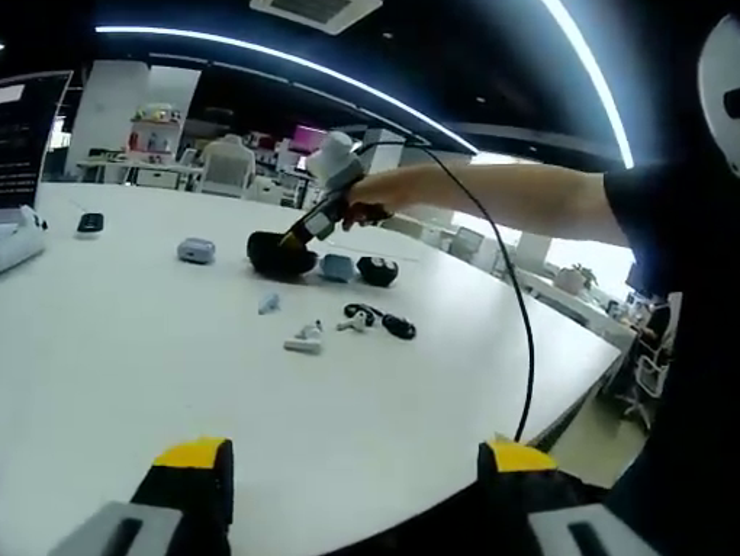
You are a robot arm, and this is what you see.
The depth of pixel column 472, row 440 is 7.6 inches.
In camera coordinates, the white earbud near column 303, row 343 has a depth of 9.6 inches.
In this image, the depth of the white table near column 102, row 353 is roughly 5.7 inches.
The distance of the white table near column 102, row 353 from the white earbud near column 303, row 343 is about 6.4 inches.
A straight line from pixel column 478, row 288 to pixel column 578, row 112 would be 140.9 inches long.
